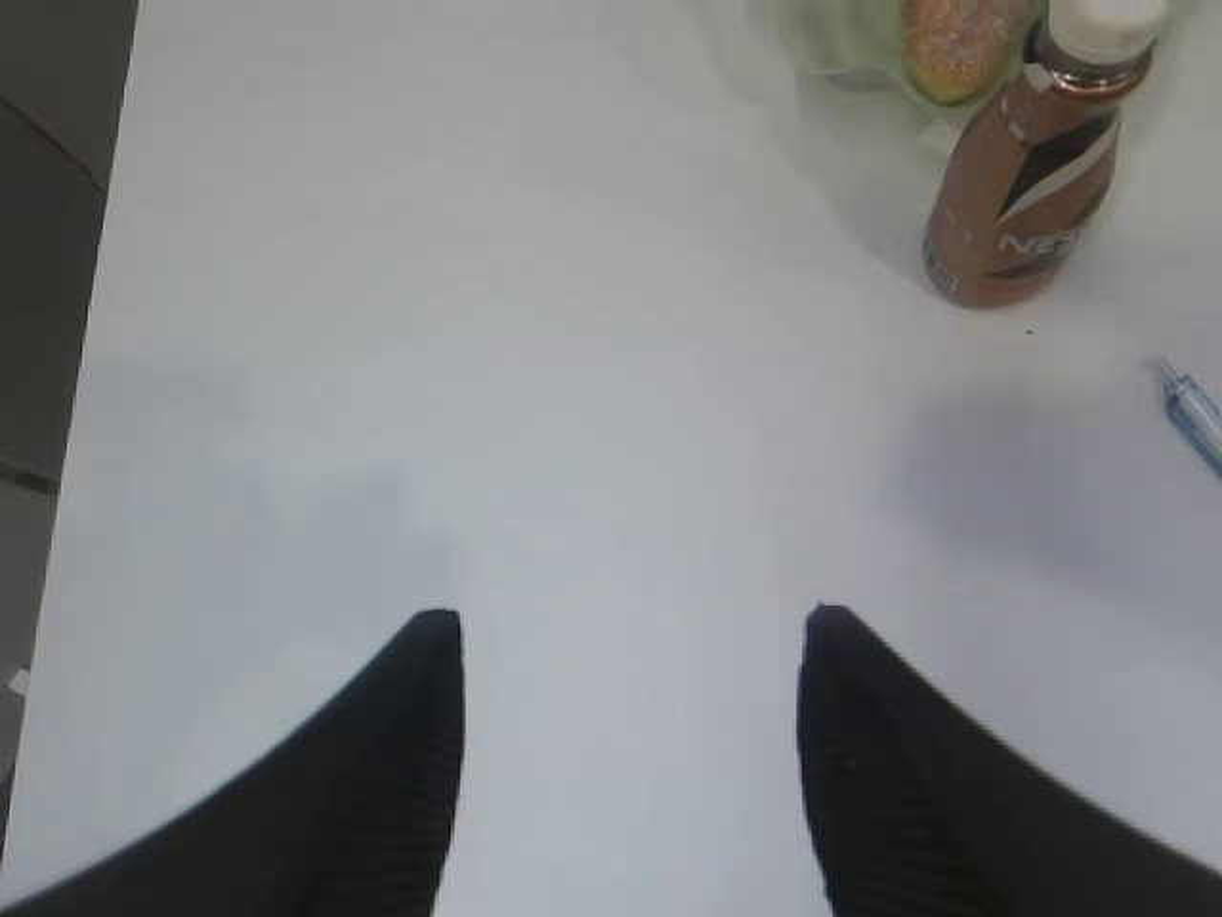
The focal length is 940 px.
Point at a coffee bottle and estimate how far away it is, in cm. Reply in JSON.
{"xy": [1033, 163], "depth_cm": 32.2}
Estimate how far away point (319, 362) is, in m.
0.45
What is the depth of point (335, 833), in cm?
7.1
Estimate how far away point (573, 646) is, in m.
0.39
